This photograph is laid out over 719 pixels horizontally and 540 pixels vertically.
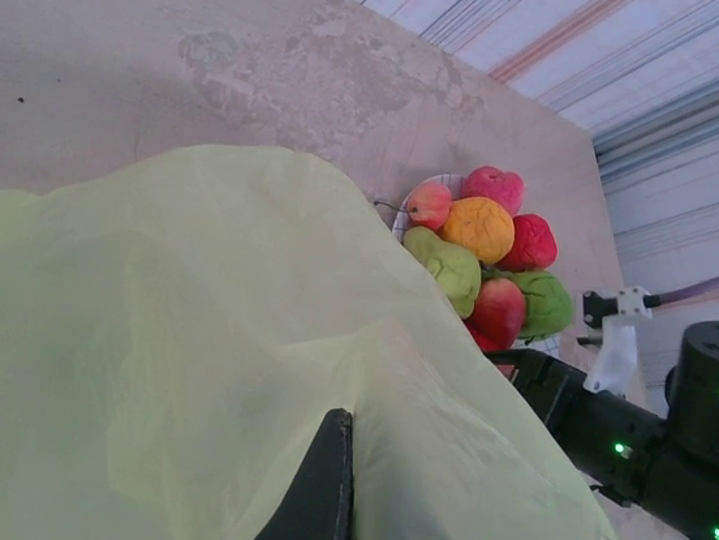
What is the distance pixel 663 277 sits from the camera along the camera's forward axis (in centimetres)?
76.0

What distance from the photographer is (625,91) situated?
712mm

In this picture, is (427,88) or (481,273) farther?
(427,88)

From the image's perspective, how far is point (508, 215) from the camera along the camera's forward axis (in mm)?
471

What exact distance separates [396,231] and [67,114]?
0.884ft

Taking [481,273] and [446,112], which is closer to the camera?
[481,273]

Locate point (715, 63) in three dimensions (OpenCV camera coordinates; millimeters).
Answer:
(465, -270, 663)

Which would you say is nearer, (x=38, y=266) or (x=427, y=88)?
(x=38, y=266)

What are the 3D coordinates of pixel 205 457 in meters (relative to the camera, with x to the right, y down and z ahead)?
(-0.085, 0.103, 0.279)

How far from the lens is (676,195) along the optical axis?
0.760 meters

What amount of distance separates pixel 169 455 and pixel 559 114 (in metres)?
0.710

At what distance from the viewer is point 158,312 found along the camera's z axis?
28.2 cm

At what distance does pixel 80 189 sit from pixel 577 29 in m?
0.565

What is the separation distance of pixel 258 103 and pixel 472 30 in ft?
1.007

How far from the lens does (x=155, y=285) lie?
0.282m

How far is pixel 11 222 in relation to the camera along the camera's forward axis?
0.265 metres

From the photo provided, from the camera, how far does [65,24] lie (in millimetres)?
326
